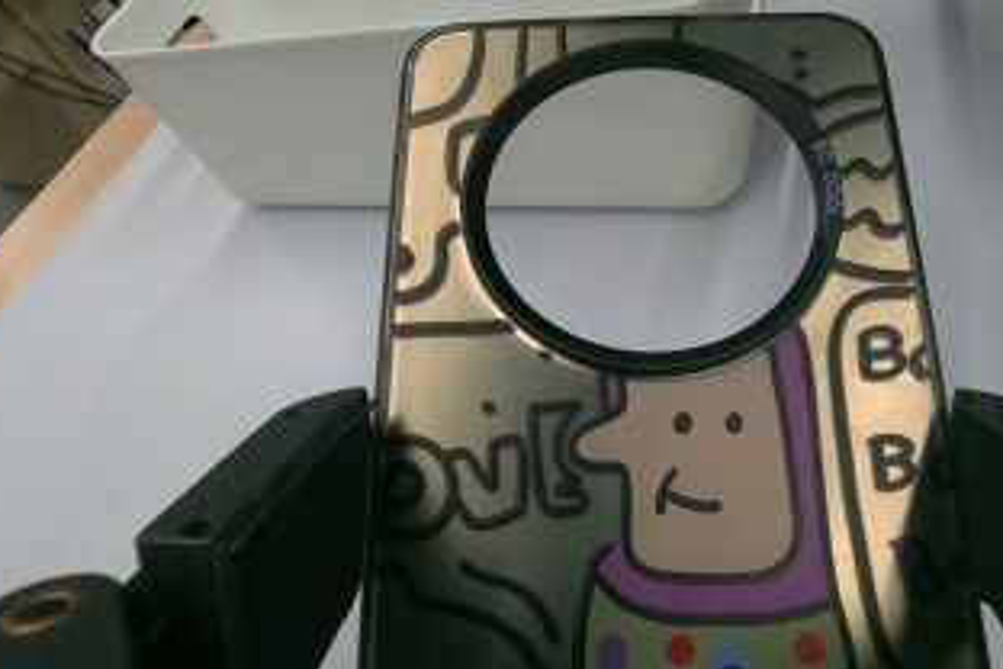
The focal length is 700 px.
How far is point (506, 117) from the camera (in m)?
0.105
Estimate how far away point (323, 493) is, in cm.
7.3
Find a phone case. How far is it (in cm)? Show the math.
Position in the image: (670, 593)
Endpoints: (380, 394), (940, 394)
Size in pixels = 940 − 380 = 560 px
Real size ≈ 7.1 cm
Distance from the camera = focal length × real size ÷ size in pixels = 700 × 7.1 ÷ 560 = 8.9 cm
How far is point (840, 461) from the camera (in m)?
0.085
